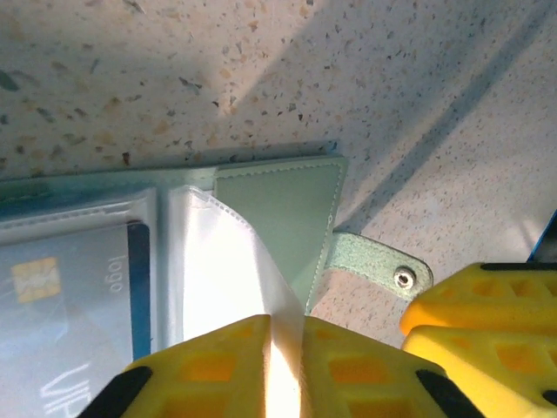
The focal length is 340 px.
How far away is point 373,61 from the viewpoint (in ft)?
0.422

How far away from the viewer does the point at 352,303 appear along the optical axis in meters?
0.212

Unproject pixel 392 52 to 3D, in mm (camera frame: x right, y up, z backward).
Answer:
(45, 61, -132)

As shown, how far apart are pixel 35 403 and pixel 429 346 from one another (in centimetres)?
11.5

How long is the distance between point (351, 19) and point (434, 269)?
0.733 ft

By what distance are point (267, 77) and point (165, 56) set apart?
0.032 metres

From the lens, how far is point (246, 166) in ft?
0.363

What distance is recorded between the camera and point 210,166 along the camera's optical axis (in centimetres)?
10.4

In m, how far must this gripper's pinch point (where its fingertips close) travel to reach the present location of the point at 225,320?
0.025

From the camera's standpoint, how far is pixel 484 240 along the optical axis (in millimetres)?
325

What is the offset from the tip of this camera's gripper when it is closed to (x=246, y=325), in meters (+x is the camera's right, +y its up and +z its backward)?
(-0.009, 0.006, 0.012)

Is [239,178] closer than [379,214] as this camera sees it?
Yes

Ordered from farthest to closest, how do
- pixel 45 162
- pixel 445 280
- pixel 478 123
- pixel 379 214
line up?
pixel 478 123
pixel 379 214
pixel 445 280
pixel 45 162

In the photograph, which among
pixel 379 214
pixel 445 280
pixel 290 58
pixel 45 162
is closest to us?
pixel 45 162

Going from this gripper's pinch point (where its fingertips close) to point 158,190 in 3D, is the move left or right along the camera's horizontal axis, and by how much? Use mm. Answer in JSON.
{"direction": "left", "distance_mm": 36}

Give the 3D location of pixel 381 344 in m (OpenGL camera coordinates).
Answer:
(0.022, -0.029, -0.072)

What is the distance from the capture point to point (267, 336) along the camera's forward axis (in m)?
0.081

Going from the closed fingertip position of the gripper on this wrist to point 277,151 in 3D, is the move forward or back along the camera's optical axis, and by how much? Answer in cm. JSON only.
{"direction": "forward", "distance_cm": 2.7}

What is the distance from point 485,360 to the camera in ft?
0.306

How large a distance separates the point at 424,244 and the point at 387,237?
55 millimetres

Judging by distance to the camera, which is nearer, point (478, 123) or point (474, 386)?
point (474, 386)

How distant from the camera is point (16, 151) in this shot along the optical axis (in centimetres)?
7.5

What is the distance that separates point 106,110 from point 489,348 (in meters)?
0.122

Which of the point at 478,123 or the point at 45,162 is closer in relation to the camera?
the point at 45,162

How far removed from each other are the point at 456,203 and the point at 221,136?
7.87 inches

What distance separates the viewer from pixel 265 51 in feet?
0.329

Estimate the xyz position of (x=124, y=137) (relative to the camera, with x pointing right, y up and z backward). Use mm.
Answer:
(-40, 18, -87)
